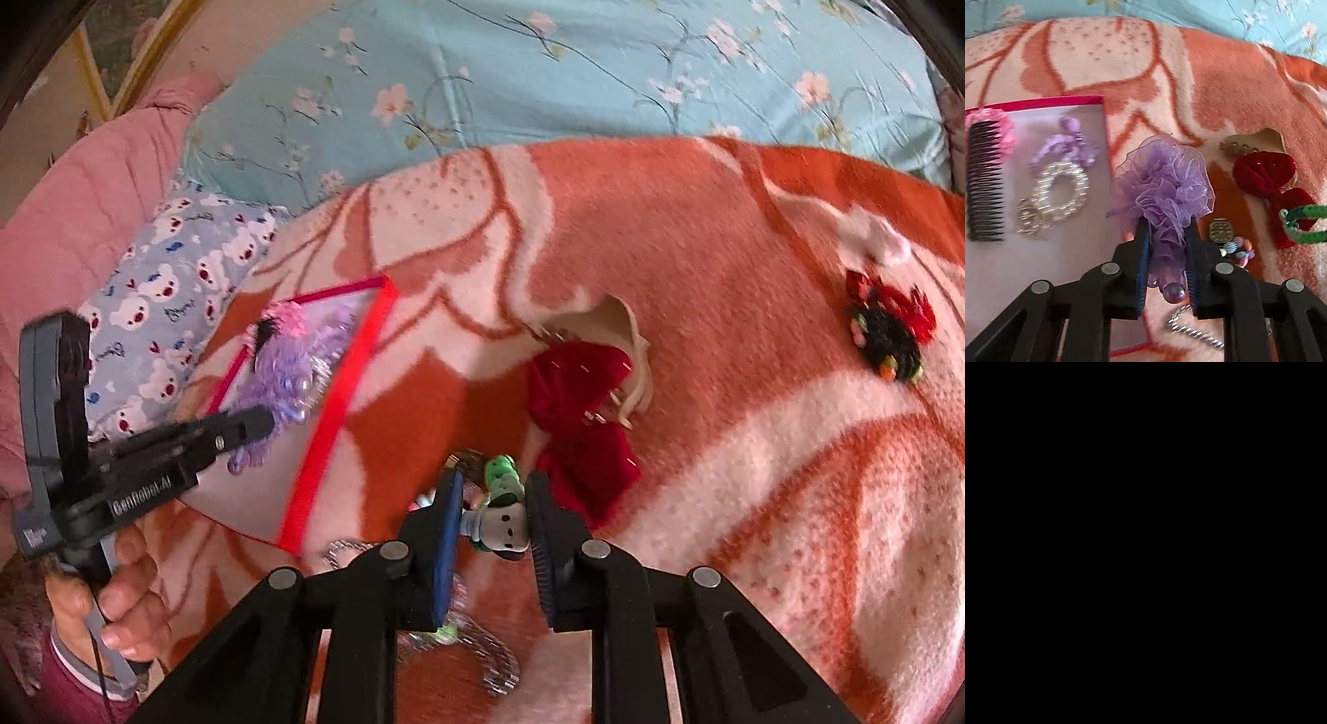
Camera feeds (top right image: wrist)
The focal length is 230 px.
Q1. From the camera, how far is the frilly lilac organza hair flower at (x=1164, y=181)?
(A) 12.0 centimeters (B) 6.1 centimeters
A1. A

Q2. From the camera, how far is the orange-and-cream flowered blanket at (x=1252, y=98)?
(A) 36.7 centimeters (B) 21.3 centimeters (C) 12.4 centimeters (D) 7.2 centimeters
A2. A

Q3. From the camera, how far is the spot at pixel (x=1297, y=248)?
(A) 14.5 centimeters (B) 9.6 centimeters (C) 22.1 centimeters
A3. C

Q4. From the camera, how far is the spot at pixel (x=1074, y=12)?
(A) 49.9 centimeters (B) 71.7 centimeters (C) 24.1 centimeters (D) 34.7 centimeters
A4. D

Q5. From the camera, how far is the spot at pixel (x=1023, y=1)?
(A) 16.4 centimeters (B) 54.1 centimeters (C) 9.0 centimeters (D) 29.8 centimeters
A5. D

